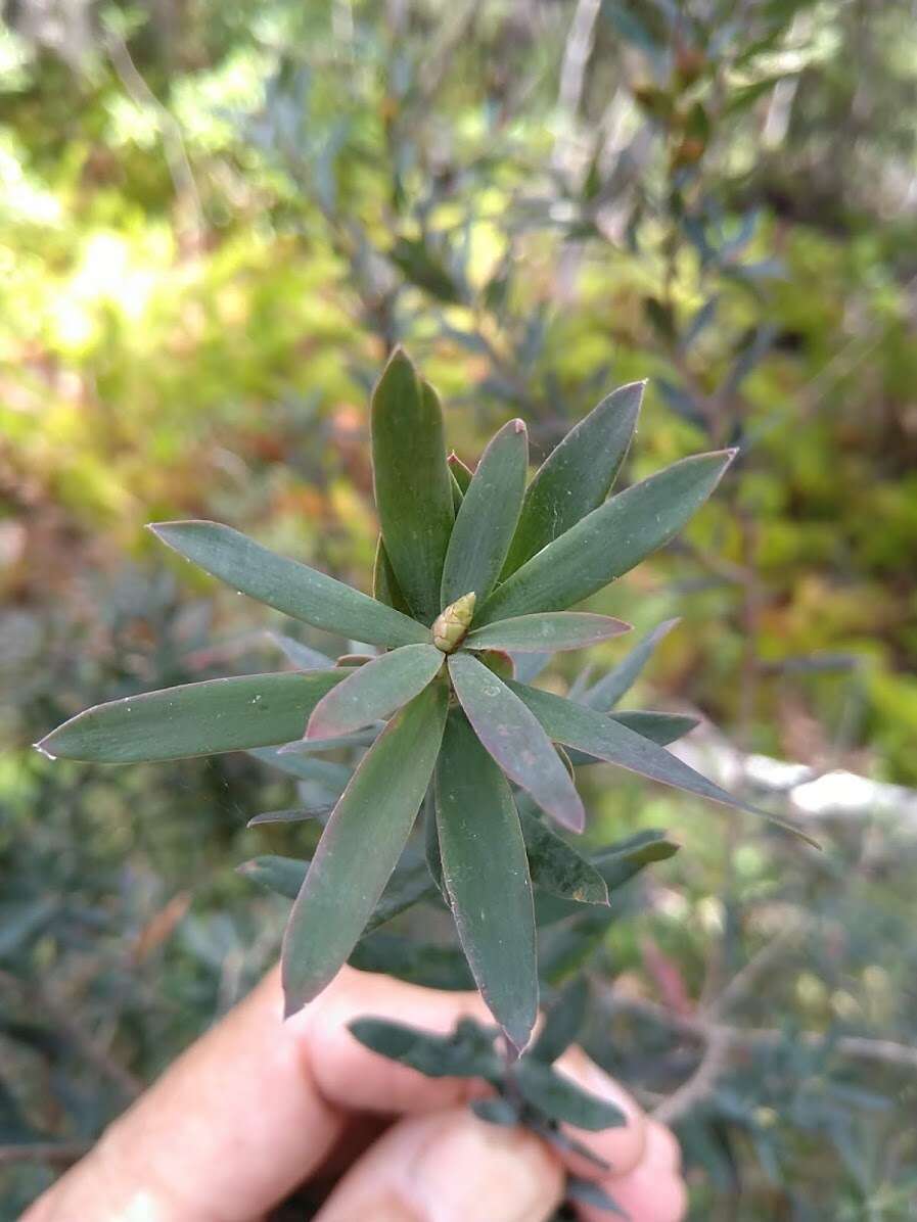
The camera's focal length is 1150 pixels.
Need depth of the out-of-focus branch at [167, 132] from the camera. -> About 2.69 m from the camera.
